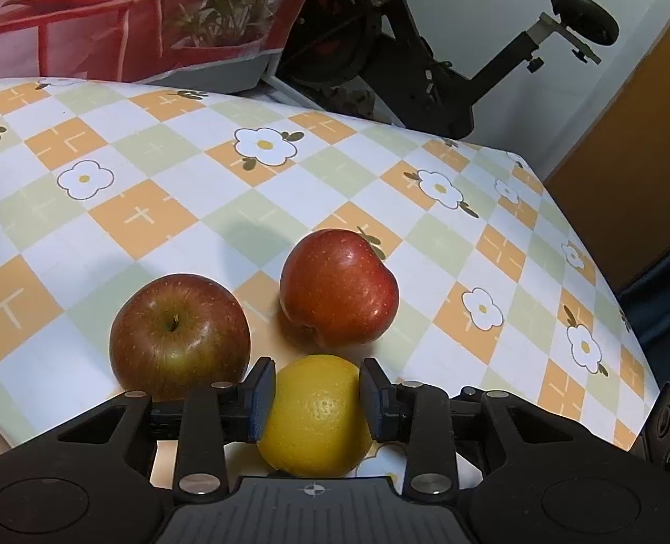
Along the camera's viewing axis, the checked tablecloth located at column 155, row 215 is 24.3 centimeters out.
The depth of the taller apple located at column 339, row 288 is 19.8 centimeters.
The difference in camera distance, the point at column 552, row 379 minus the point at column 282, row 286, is 7.6 centimeters.
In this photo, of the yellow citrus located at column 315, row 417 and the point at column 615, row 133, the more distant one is the point at column 615, row 133.
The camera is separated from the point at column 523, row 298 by 33.6 centimeters.
